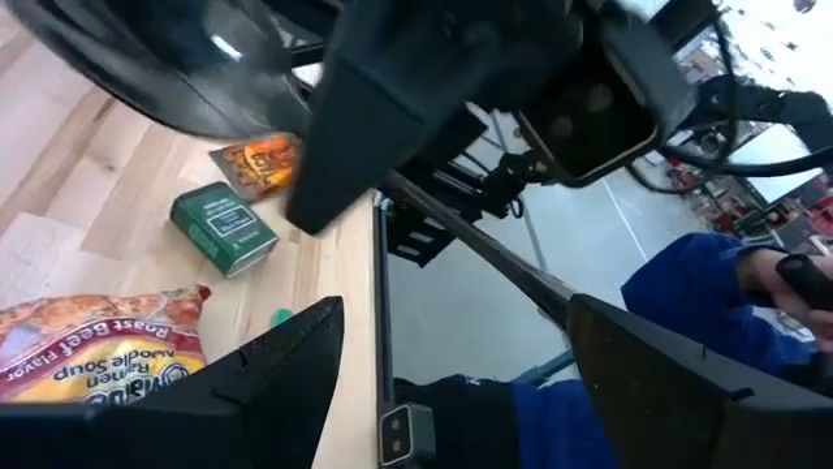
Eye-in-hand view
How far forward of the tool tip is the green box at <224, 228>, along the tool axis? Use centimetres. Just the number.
26.9

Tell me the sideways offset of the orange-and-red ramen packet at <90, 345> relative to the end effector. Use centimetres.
left by 22.0

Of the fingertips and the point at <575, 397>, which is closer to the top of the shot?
The fingertips.

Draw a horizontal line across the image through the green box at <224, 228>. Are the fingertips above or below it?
Below.

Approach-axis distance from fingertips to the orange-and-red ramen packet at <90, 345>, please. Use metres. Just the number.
0.129

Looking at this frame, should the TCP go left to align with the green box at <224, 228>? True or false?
True.

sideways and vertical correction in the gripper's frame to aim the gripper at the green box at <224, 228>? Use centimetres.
left by 19.1, down by 6.8

